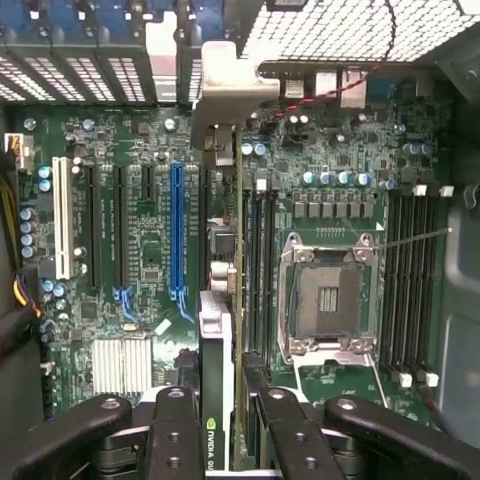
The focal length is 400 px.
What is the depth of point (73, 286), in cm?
29.4
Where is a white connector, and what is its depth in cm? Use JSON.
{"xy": [61, 165], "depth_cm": 27.2}
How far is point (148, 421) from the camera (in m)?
0.099
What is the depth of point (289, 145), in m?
0.290
